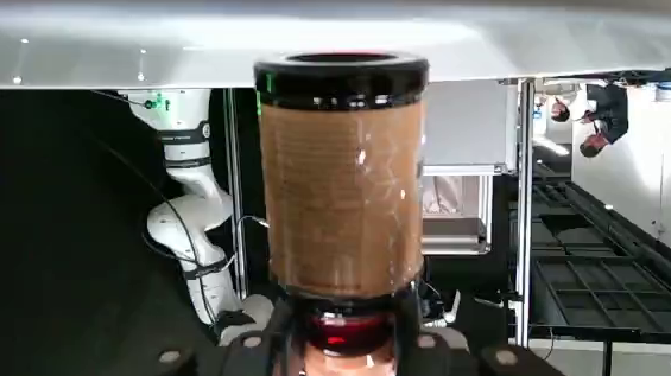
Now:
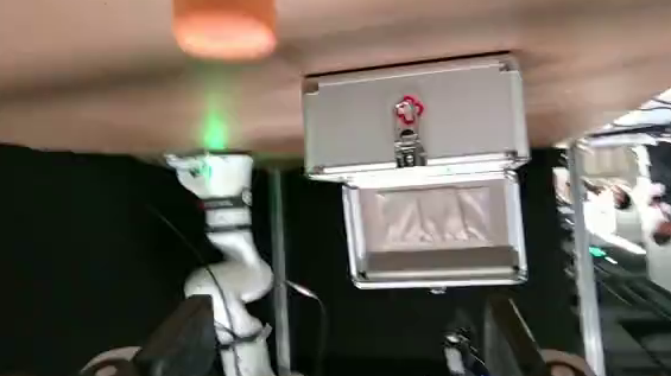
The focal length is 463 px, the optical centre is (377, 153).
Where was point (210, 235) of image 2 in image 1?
[171, 170]
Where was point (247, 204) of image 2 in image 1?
[206, 137]
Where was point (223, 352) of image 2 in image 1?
[189, 280]
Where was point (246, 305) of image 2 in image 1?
[207, 234]
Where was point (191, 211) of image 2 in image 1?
[146, 143]
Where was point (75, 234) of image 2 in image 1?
[25, 177]
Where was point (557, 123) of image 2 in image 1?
hidden
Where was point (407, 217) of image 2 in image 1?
hidden
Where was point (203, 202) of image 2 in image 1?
[161, 135]
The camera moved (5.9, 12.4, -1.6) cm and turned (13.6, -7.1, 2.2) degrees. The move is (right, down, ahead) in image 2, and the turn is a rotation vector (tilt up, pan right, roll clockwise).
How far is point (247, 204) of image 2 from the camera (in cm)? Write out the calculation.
In image 1: (206, 137)
Lens distortion: small
With the camera's turn undone = (206, 137) rotated by (-13.6, 7.1, -2.2) degrees = (268, 252)
Shift in y = 252 - 204 = 48 px
Pixels from centre = 252 - 153 = 99 px
Depth = (focal length * move down - pixels from centre * move ahead) / shift = (463 * 12.4 - 99 * (-1.6)) / 48 = (5741.2 - (-158.4)) / 48 = 5899.6 / 48 = 122.9 cm
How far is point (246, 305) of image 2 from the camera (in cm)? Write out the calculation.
In image 1: (207, 234)
Lens distortion: small
With the camera's turn undone = (207, 234) rotated by (-13.6, 7.1, -2.2) degrees = (265, 355)
Shift in y = 355 - 305 = 50 px
Pixels from centre = 355 - 153 = 202 px
Depth = (focal length * move down - pixels from centre * move ahead) / shift = (463 * 12.4 - 202 * (-1.6)) / 50 = (5741.2 - (-323.2)) / 50 = 6064.4 / 50 = 121.3 cm
